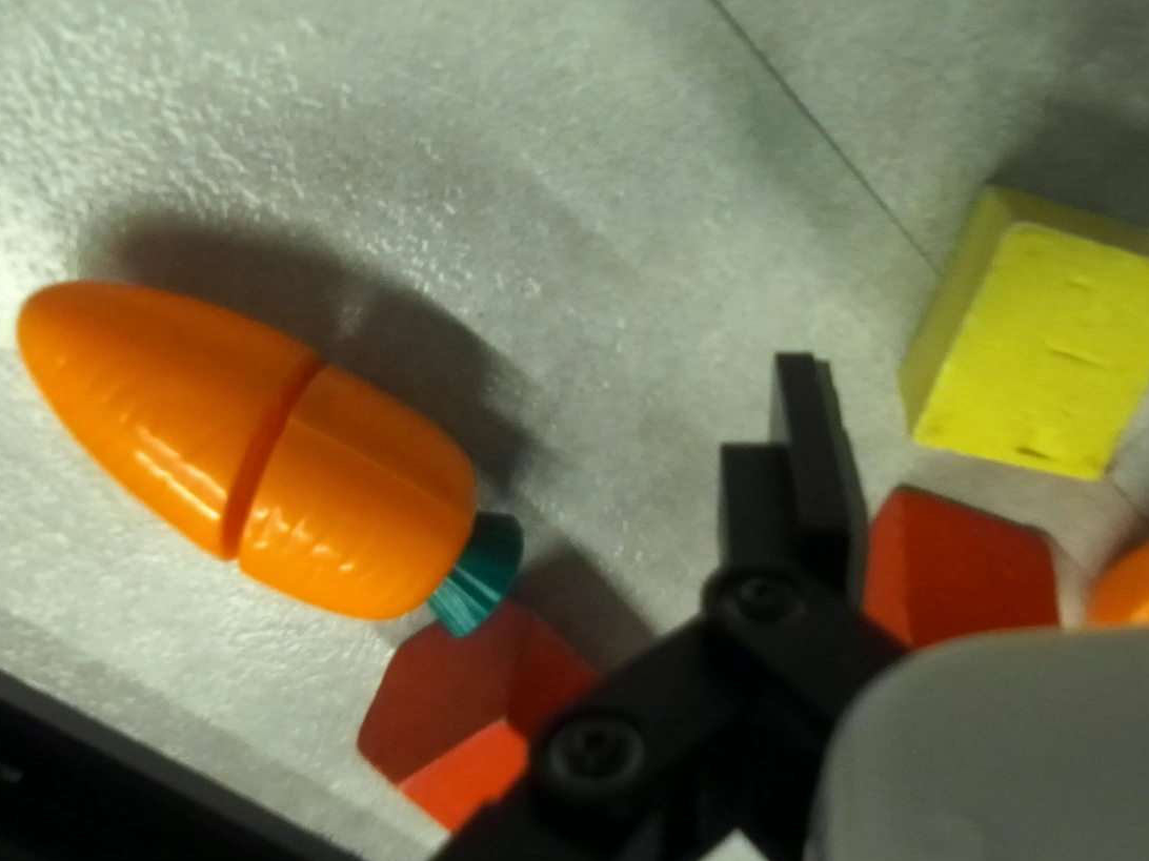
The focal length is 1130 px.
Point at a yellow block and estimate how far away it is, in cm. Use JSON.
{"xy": [1069, 287], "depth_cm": 17.6}
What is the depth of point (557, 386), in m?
0.197
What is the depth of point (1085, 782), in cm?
7.0
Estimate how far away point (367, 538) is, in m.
0.165
